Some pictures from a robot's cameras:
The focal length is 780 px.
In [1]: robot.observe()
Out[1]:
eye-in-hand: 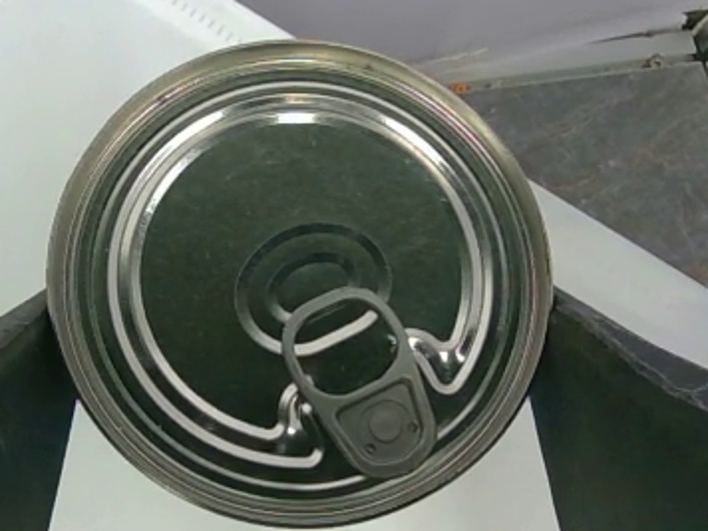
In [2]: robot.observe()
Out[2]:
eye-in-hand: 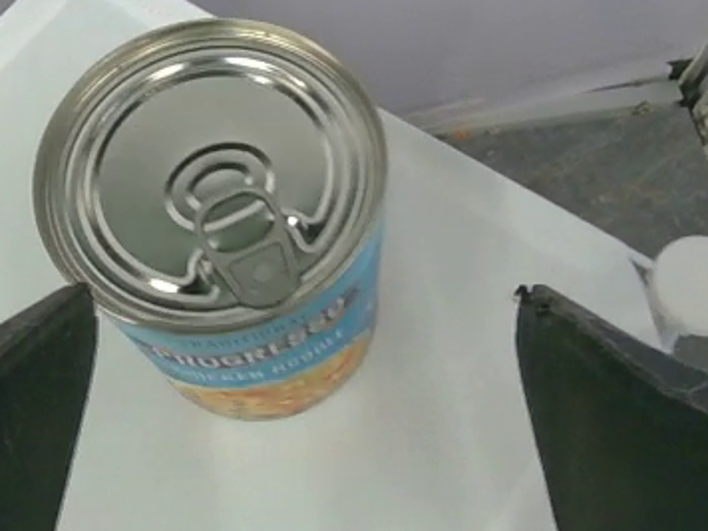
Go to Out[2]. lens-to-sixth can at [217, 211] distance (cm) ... 18.4
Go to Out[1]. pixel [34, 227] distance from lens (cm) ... 24.3
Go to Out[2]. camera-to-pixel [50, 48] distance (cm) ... 32.2
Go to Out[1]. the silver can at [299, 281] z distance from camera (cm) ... 12.2
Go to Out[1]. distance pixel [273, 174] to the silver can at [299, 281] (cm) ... 1.7
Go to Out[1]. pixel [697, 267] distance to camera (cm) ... 58.2
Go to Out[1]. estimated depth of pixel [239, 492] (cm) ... 12.0
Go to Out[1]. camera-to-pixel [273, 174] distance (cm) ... 12.1
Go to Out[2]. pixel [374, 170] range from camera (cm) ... 18.5
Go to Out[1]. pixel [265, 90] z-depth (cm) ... 12.1
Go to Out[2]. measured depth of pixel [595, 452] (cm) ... 11.3
